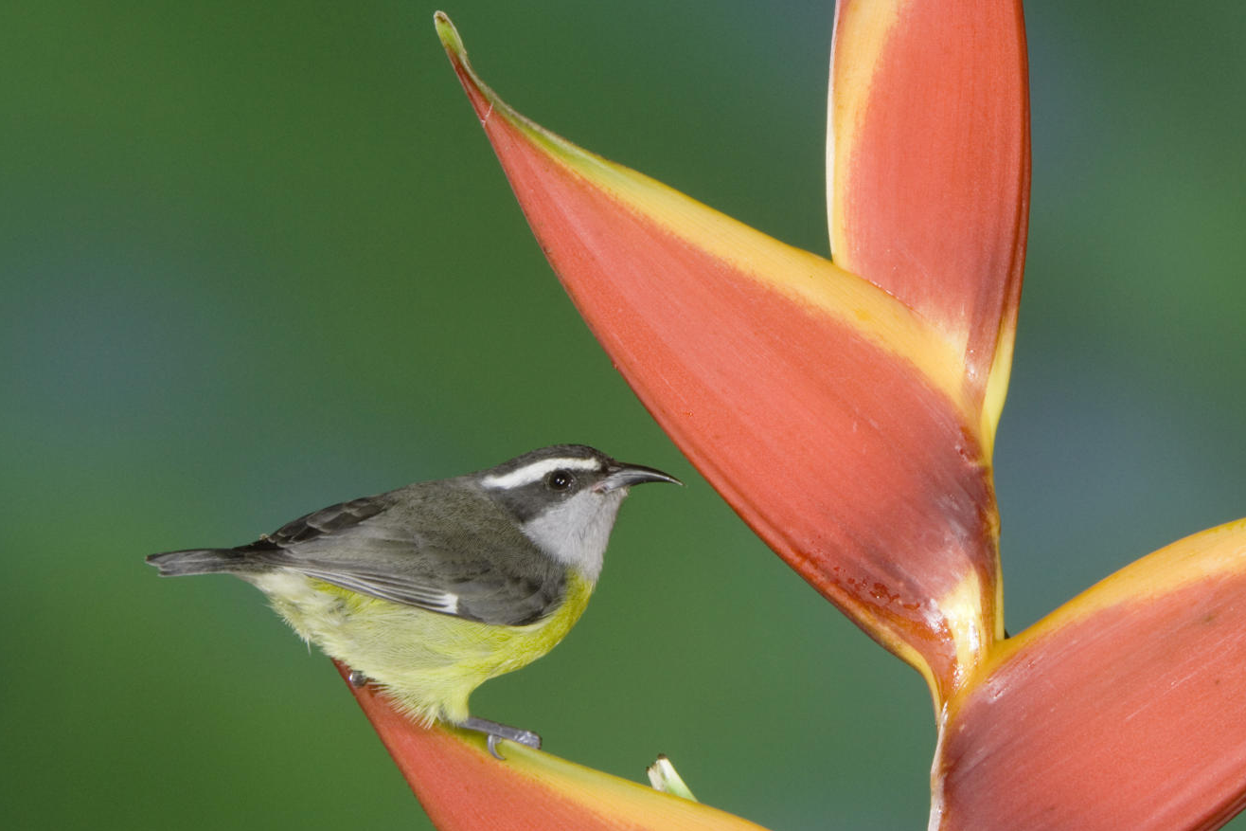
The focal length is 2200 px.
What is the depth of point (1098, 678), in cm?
25.0
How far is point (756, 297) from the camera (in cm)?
25.7
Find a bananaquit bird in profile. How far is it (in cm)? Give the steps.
Position in the image: (440, 575)
Endpoints: (160, 571), (675, 480)
Size in pixels = sqrt((675 - 160)^2 + (571 - 480)^2) = 523 px
Real size: about 10.4 cm
Distance from the camera = focal length * real size / size in pixels = 2200 * 10.4 / 523 = 43.7 cm
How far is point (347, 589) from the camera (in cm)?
43.5
